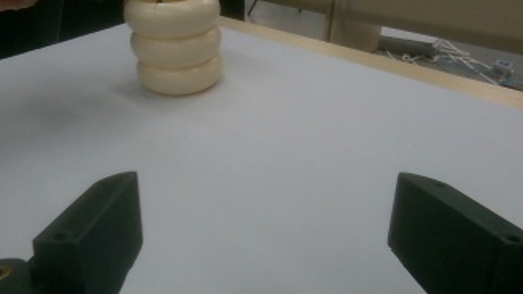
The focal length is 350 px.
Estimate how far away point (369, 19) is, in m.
1.61
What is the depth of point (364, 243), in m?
0.23
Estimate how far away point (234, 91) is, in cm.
39.8
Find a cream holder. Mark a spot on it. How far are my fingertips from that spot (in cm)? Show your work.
Where the fingertips would meet: at (260, 193), depth: about 11.2 cm
Cream holder: at (175, 37), depth: about 34.6 cm
Forward = object depth - fingertip depth = 34.6 - 11.2 = 23.4 cm
Right of the fingertips: about -6.6 cm
Down from the fingertips: about -13.9 cm
Straight-line distance = sqrt(forward^2 + right^2 + down^2) = sqrt(23.4^2 + (-6.6)^2 + (-13.9)^2) = 28.0 cm
